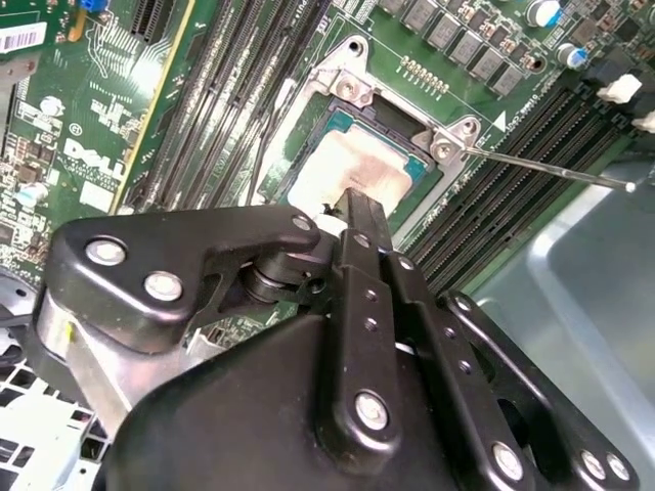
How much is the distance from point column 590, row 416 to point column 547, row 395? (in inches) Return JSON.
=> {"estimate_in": 2.3}
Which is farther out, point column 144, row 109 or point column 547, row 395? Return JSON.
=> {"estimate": "point column 144, row 109"}
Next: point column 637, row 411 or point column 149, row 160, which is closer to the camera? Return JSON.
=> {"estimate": "point column 637, row 411"}
